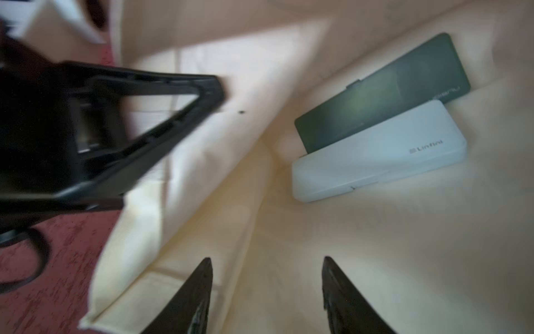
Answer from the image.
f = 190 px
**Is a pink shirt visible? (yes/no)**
No

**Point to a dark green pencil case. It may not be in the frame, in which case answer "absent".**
384,89

